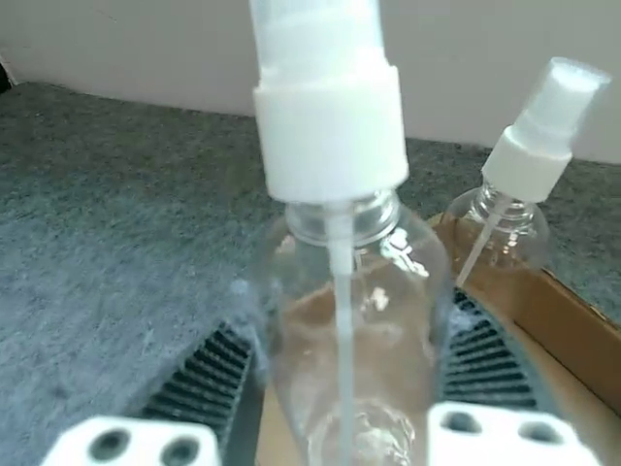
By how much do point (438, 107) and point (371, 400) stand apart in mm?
290

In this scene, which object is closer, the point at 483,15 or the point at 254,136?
the point at 483,15

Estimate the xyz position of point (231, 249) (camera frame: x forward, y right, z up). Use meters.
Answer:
(0.296, -0.053, -0.013)

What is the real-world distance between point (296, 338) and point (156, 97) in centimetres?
39.2

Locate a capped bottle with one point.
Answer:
(355, 282)

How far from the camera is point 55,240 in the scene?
31.4 centimetres

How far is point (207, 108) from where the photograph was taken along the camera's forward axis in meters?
0.419

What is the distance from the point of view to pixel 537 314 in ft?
0.760

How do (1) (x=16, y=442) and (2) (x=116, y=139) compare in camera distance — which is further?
(2) (x=116, y=139)

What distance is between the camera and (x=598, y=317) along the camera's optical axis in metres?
0.203

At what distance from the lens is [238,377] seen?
0.100 metres

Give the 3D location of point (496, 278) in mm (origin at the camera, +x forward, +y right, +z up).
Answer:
(185, 78, -20)

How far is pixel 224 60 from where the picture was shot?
379mm

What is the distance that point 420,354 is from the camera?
0.102 meters

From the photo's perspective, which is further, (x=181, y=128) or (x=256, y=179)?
(x=181, y=128)

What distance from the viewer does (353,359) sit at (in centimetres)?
10.2

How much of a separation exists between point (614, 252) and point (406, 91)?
0.183m
